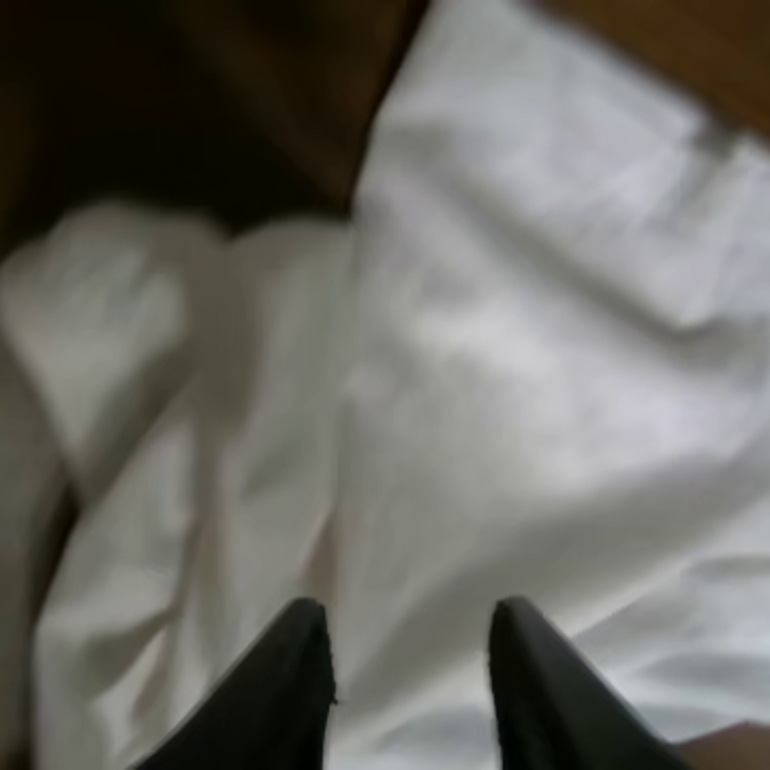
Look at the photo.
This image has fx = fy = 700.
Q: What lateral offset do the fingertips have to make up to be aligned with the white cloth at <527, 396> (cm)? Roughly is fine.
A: That's 3 cm to the right.
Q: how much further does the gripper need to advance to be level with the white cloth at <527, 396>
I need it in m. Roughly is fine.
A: Looks like 0.10 m.
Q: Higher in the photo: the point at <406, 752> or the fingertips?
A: The fingertips are higher in the photo.
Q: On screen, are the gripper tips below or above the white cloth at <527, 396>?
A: In the image, the gripper tips are below the white cloth at <527, 396>.
